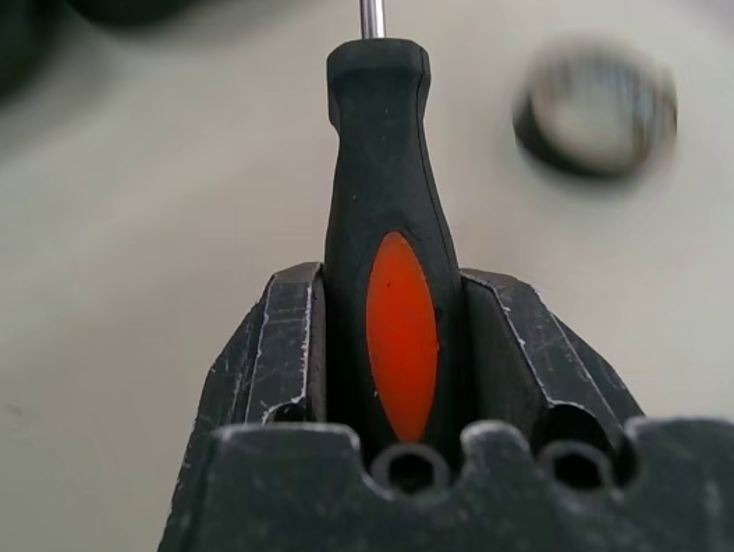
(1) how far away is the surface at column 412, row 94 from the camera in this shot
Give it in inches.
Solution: 3.9
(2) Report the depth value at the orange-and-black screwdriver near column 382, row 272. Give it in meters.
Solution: 0.084
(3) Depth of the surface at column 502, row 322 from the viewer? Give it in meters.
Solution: 0.074
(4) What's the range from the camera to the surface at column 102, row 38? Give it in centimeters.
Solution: 18.5
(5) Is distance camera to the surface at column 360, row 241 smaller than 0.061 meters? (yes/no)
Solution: No
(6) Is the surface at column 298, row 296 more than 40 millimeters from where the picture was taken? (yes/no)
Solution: Yes
